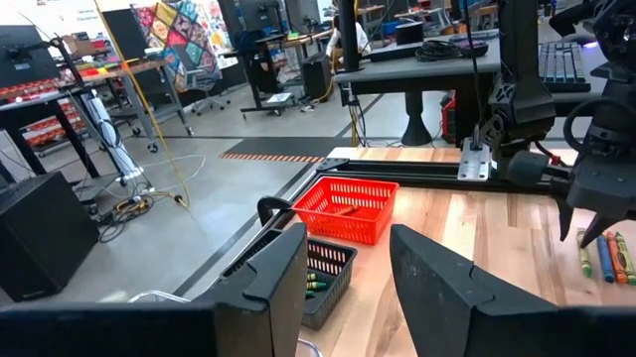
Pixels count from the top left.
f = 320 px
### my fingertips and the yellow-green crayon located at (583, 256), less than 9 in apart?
No.

